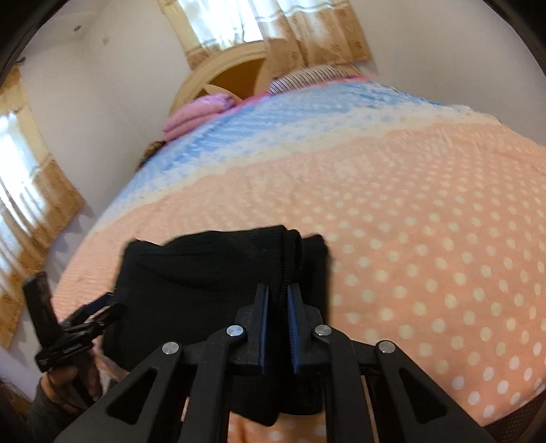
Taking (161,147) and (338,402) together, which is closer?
(338,402)

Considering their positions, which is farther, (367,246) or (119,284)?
(119,284)

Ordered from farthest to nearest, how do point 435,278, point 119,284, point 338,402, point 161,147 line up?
1. point 161,147
2. point 119,284
3. point 435,278
4. point 338,402

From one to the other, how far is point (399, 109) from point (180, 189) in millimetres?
591

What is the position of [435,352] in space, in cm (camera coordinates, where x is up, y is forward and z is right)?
(-7.8, 9.0, 10.4)

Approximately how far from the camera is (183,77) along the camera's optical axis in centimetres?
138.7

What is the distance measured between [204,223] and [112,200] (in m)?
1.983

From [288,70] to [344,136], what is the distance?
1.447m

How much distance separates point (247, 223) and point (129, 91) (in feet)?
7.776

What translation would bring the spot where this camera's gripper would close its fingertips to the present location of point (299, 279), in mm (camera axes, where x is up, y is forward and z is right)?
(3, 20, 16)

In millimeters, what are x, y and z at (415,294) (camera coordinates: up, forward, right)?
(-43, 120, 99)

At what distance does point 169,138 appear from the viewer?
1398 millimetres

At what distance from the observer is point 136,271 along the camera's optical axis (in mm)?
216

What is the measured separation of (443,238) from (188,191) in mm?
473

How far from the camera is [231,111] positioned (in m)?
1.231

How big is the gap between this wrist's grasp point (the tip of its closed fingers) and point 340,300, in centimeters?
5.4

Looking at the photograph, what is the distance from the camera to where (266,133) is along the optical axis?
0.561 meters

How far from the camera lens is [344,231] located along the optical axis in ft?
0.608

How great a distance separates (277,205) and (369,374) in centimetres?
21.9

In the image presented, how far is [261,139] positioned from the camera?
0.532 meters

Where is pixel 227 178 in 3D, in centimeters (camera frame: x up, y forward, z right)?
(11.0, 40.5, -9.5)

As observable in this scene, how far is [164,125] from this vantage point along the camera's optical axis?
1.360 metres

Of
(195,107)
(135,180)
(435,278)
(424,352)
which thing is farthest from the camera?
(195,107)

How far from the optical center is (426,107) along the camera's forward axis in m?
0.344

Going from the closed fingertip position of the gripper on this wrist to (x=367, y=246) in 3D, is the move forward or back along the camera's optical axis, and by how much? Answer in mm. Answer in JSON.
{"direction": "forward", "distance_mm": 35}

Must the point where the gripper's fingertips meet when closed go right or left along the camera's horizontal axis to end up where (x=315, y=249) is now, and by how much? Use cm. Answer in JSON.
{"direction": "right", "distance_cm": 3.2}

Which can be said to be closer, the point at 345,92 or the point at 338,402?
the point at 338,402
